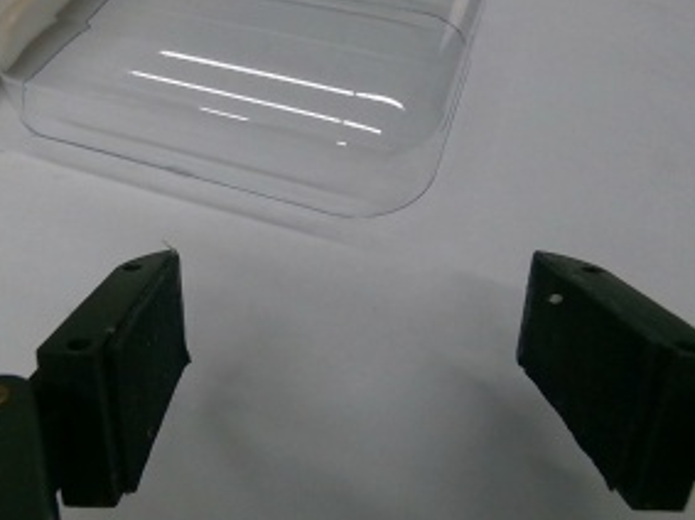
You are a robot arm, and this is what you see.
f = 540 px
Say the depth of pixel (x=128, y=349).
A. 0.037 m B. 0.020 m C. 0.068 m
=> C. 0.068 m
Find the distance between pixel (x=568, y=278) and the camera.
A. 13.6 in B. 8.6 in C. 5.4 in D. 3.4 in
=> D. 3.4 in
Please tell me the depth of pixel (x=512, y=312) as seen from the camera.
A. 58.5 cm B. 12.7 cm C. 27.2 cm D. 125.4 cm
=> B. 12.7 cm
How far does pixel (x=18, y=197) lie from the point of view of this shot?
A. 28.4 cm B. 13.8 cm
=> B. 13.8 cm
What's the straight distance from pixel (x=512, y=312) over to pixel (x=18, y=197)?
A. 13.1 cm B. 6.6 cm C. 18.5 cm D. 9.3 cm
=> A. 13.1 cm
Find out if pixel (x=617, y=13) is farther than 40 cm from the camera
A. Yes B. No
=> B. No
